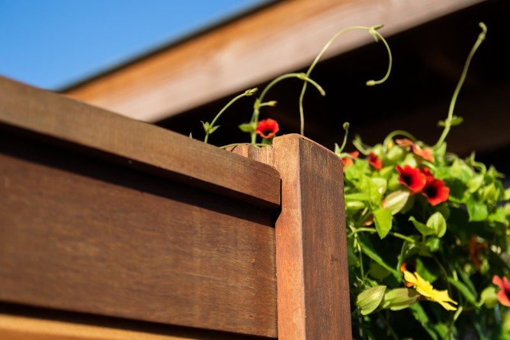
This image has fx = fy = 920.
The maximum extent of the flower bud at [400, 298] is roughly 35 millimeters.
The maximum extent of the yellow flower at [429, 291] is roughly 62 millimeters.
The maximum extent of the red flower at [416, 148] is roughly 46 millimeters.
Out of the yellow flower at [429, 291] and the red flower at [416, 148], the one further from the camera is the red flower.
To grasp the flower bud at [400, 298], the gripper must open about 20 millimeters.
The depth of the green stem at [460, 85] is 1093 millimeters.
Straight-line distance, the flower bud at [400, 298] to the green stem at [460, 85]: 338 millimeters.
